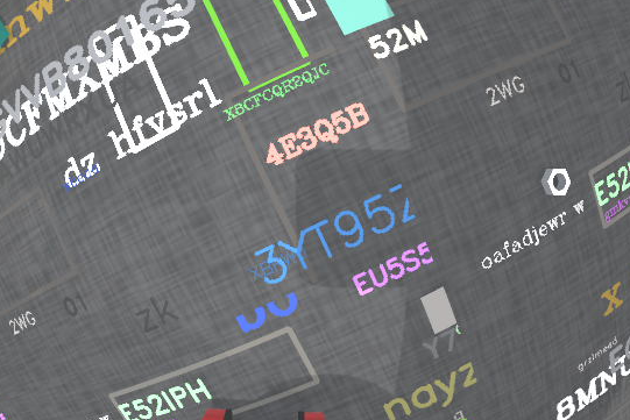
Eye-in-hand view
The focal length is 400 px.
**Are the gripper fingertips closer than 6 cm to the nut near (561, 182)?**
No.

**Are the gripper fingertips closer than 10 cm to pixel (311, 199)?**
Yes.

